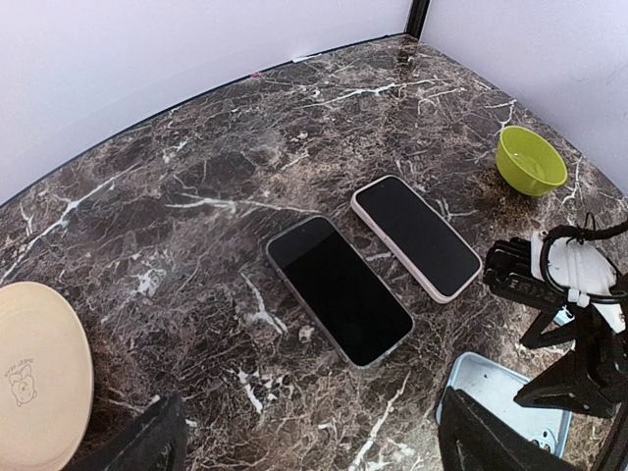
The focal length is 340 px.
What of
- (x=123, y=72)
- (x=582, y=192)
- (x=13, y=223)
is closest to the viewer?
(x=13, y=223)

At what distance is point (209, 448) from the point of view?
22.5cm

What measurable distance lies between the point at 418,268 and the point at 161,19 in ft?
1.482

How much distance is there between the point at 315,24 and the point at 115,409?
65.2 cm

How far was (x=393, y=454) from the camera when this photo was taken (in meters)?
0.230

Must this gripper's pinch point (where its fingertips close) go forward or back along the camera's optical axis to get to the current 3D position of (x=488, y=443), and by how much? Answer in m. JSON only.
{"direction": "back", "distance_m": 0.032}

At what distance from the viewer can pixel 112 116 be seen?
16.40 inches

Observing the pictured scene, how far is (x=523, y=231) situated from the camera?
36.5 centimetres

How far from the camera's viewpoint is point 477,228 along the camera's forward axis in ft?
1.185

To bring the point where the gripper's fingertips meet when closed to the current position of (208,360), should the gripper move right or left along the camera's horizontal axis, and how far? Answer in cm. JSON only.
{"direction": "left", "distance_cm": 8.6}

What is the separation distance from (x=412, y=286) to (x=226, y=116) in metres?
0.330

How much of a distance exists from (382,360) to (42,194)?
1.492 feet

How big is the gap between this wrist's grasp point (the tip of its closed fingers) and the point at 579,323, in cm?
18.2

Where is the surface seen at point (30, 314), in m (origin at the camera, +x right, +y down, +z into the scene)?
(-0.279, 0.079, 0.256)

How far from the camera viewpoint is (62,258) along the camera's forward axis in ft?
1.003

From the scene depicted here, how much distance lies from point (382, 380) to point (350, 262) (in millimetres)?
112

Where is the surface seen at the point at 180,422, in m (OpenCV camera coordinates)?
(-0.039, 0.057, 0.088)

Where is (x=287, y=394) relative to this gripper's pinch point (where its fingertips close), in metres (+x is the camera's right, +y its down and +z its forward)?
(-0.017, 0.076, 0.163)

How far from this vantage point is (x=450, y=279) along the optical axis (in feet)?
1.014

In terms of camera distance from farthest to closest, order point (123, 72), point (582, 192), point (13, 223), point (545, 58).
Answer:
point (545, 58), point (582, 192), point (123, 72), point (13, 223)

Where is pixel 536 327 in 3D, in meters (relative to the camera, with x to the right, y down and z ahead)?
(0.189, 0.074, 0.226)

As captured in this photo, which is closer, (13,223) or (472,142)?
(13,223)

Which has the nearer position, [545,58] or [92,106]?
[92,106]

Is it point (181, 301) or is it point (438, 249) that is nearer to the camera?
point (181, 301)

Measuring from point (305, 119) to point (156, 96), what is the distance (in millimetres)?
232

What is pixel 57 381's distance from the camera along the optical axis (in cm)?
23.2

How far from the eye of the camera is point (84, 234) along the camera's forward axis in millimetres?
325
